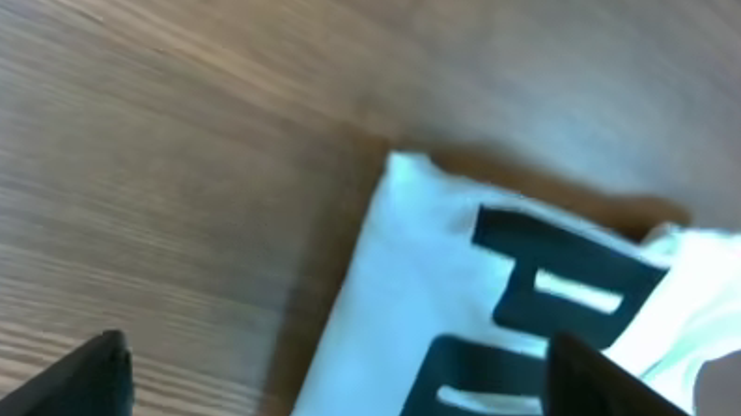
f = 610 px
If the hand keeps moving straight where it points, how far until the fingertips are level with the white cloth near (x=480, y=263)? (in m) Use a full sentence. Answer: The fingertips would draw even with the white cloth near (x=480, y=263) after a forward move of 0.129 meters.
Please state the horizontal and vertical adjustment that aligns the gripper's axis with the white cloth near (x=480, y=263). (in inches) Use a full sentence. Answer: Aligning the claw with the white cloth near (x=480, y=263) in gripper coordinates takes 2.2 inches right and 3.1 inches down.
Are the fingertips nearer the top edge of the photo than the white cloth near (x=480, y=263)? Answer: No.
